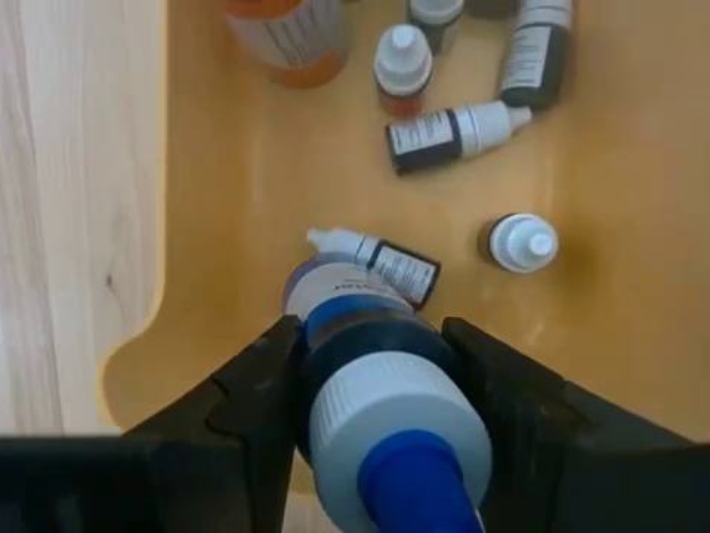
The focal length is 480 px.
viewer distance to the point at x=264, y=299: 18.0 centimetres
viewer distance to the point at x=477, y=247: 17.1 centimetres
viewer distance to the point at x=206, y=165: 15.5 centimetres
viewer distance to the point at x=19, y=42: 19.1 centimetres
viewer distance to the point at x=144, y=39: 18.5 centimetres
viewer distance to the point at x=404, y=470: 6.3 centimetres
